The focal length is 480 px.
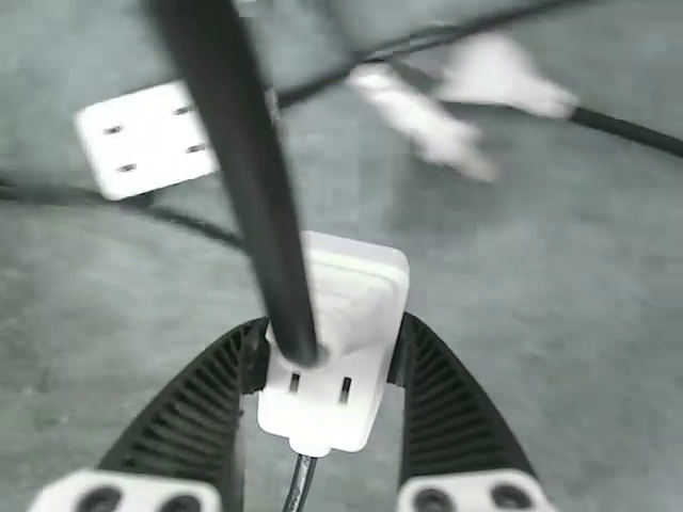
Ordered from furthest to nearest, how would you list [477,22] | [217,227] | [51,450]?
[51,450] > [217,227] > [477,22]

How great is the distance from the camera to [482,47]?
0.169 meters

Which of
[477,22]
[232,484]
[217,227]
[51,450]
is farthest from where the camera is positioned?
[51,450]

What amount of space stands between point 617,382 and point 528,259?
0.071m

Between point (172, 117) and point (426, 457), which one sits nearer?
point (426, 457)

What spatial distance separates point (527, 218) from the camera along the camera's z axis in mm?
189

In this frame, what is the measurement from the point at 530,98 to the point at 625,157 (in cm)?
4.3

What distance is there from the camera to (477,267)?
0.643ft

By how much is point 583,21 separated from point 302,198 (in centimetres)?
11.6

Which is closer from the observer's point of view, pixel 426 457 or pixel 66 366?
pixel 426 457

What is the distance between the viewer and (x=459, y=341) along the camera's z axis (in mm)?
207

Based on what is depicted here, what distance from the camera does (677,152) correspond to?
0.587 feet

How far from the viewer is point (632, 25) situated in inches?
6.54

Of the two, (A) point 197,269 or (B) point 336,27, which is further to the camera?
(A) point 197,269

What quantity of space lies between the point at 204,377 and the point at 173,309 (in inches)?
4.50

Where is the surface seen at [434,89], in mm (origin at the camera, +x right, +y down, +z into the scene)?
(36, -58, 175)

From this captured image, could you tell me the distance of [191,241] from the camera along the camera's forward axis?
197 mm

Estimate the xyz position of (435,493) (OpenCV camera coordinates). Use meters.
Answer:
(0.015, 0.037, 0.075)

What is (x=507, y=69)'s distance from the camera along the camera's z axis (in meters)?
0.169

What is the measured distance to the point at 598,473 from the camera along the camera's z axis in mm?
225

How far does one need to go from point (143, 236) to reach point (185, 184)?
2.9cm

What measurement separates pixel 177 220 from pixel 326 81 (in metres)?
0.079

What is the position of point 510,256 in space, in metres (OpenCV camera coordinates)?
(0.070, 0.002, 0.194)
